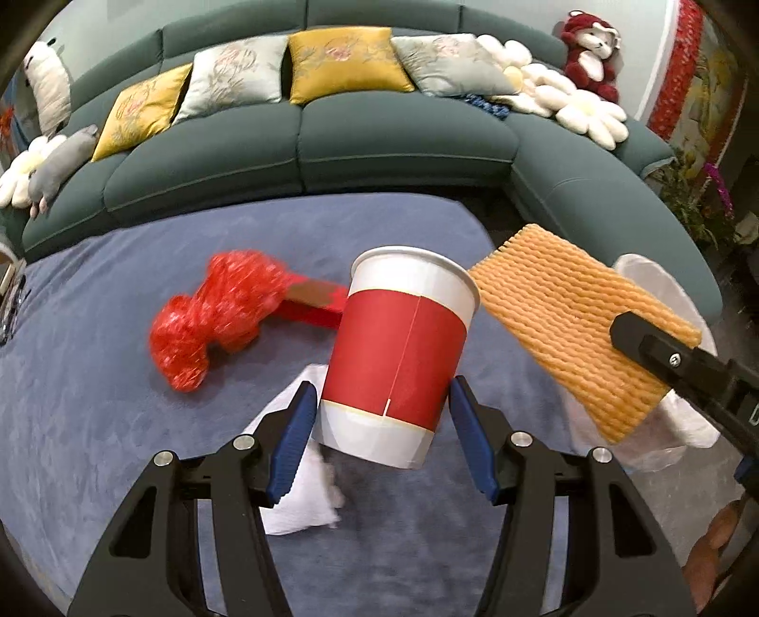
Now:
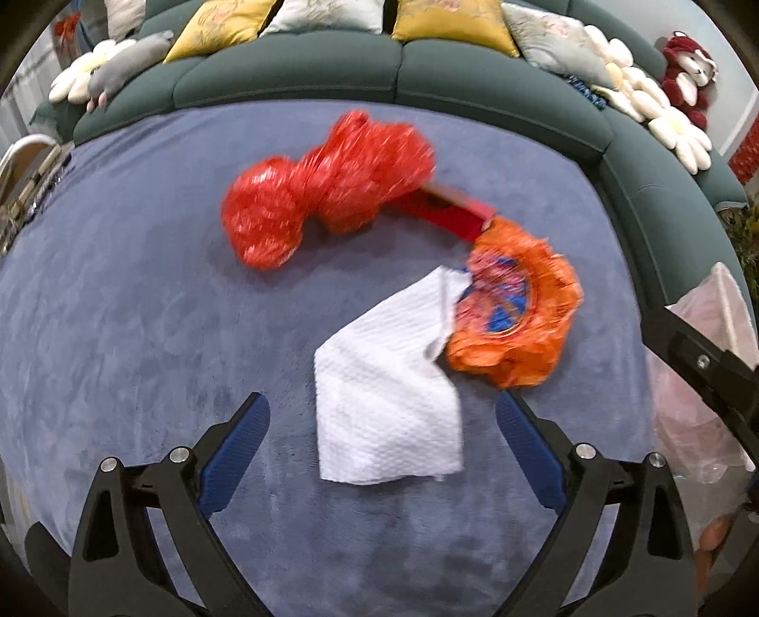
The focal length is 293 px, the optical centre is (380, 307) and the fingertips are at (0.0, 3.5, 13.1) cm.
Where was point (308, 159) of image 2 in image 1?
[196, 301]
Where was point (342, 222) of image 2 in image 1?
[233, 345]
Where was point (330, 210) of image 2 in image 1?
[220, 339]
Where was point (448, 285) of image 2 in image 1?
[316, 378]
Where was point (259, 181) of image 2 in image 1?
[167, 324]
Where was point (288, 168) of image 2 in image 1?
[185, 308]
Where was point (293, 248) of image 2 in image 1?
[204, 371]
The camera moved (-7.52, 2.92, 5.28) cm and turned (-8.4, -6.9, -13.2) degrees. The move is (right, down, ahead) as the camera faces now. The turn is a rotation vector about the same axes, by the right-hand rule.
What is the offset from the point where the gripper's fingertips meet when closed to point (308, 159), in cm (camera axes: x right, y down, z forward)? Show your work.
Match in image 1: (196, 301)
Lens distortion: too large to triangulate
Depth by eye ≈ 17.4 cm
Right of the camera ≈ -4.8 cm
Down from the camera ≈ -9.9 cm
From the fingertips = (right, down, depth) − fingertips = (-4.8, -9.9, 17.4) − (0.0, 3.5, 13.1) = (-4.8, -13.4, 4.3) cm
Is that point where the fingertips would close? no
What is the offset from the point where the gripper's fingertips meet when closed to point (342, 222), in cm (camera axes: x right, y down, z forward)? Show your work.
Match in image 1: (233, 345)
Lens distortion: too large to triangulate
Depth by eye ≈ 19.6 cm
Right of the camera ≈ -2.6 cm
Down from the camera ≈ -5.9 cm
From the fingertips = (right, down, depth) − fingertips = (-2.6, -5.9, 19.6) − (0.0, 3.5, 13.1) = (-2.6, -9.4, 6.5) cm
Is that point where the fingertips would close? no
